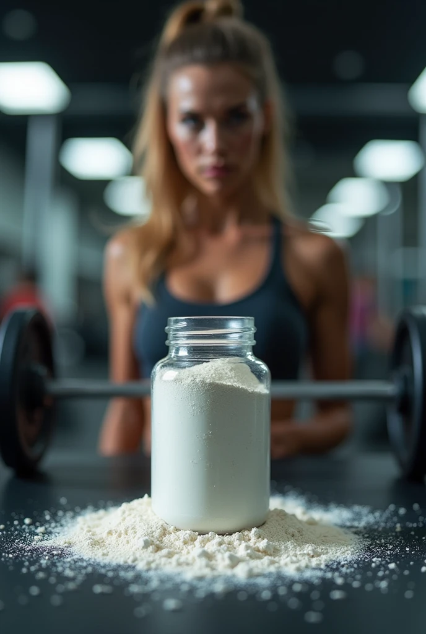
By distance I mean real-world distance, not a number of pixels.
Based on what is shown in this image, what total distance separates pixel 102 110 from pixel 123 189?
111 inches

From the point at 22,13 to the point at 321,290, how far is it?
2542 millimetres

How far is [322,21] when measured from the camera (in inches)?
121

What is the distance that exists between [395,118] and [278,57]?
972 millimetres

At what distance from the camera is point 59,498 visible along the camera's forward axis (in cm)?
77

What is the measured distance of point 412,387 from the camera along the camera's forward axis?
2.81 ft

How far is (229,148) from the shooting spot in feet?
3.49

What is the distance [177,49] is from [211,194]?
0.86 ft

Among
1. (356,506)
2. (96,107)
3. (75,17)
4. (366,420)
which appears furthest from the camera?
(96,107)

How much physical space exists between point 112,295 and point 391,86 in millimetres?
3131

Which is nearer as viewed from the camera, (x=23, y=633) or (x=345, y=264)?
(x=23, y=633)

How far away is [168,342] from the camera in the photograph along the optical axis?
0.63 metres

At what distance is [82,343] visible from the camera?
4.26 meters

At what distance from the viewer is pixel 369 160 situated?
5160 millimetres

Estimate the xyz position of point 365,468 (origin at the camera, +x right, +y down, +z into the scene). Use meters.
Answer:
(0.23, 0.23, 0.97)

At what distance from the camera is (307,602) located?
453 mm

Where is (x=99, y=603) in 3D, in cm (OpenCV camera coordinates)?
(-8, 20, 45)

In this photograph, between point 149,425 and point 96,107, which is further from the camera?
point 96,107

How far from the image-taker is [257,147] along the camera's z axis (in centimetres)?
120

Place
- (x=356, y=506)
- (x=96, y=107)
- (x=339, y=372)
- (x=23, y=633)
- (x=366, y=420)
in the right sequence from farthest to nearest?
(x=96, y=107)
(x=366, y=420)
(x=339, y=372)
(x=356, y=506)
(x=23, y=633)

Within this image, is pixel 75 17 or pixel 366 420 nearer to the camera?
pixel 366 420

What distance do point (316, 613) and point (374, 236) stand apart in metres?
8.34

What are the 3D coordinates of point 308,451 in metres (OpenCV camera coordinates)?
(0.18, 0.25, 1.18)
